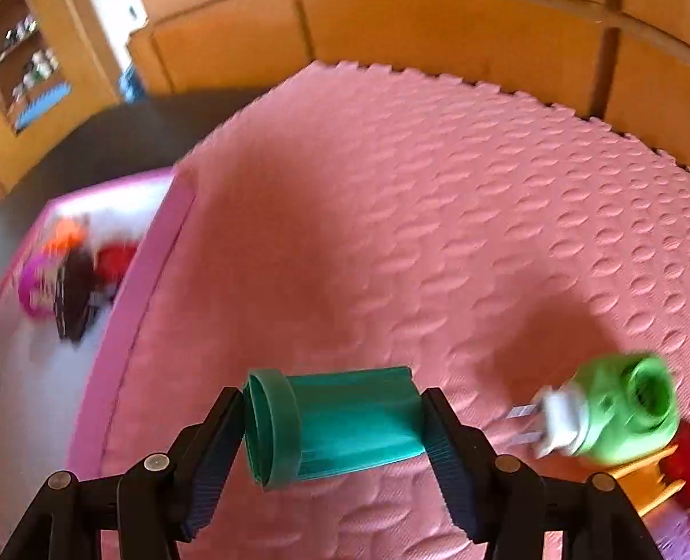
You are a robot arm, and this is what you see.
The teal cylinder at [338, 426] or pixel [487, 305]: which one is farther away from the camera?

Pixel [487, 305].

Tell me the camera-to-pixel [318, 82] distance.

14.8 inches.

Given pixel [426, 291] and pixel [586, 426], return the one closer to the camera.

Pixel [586, 426].

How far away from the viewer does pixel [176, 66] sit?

21.8 inches.

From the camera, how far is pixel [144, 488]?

2.3 inches.

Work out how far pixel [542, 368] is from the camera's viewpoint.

6.0 inches.

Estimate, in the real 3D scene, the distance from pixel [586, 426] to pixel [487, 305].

3.4 inches.

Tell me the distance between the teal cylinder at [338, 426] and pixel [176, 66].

29.1 inches.

